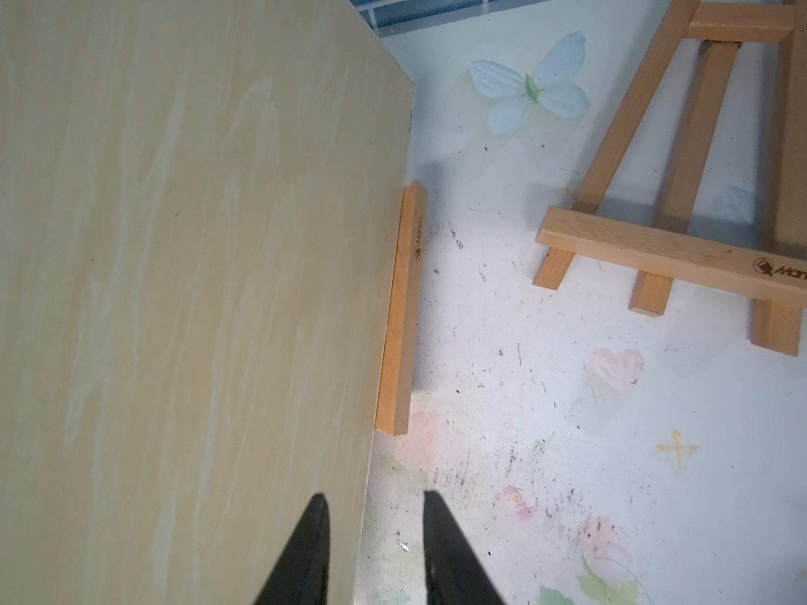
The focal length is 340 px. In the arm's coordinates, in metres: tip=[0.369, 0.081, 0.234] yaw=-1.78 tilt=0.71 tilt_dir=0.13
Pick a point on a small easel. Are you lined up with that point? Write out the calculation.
Small easel: at (681, 250)
Where the gripper would land if it went straight down: (436, 426)
Offset right in the image ~ 0.178 m
Offset up in the image ~ 0.122 m
Image right, in the arm's axes = (cos(yaw), sin(yaw)) = (cos(-1.78), sin(-1.78)) = (-0.208, -0.978)
Image up, in the arm's axes = (-sin(yaw), cos(yaw)) = (0.978, -0.208)
Move = offset right * image right + offset up * image up = 0.178 * (-0.208, -0.978) + 0.122 * (0.978, -0.208) = (0.082, -0.199) m
Target = tip + move = (0.369, 0.081) + (0.082, -0.199) = (0.451, -0.118) m
Length of the move = sqrt(0.082**2 + (-0.199)**2) = 0.215 m
Lined up (within 0.02 m)? 0.215 >= 0.02, so no
